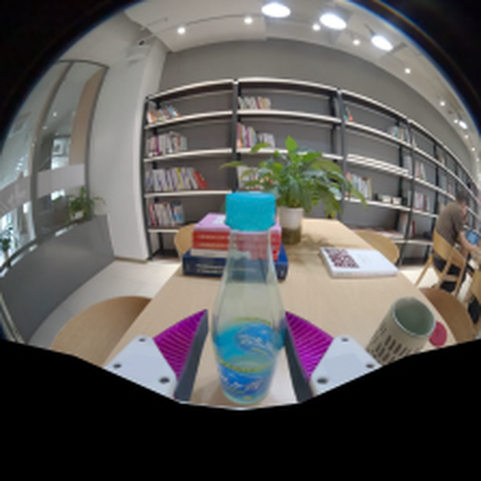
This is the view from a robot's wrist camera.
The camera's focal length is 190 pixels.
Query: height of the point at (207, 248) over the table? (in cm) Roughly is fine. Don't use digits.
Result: Seven centimetres
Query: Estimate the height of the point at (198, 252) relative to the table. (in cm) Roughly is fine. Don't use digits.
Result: Six centimetres
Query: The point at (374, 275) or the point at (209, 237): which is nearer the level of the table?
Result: The point at (374, 275)
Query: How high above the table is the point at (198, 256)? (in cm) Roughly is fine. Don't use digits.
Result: Five centimetres
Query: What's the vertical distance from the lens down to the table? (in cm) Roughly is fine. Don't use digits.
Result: Twenty-four centimetres
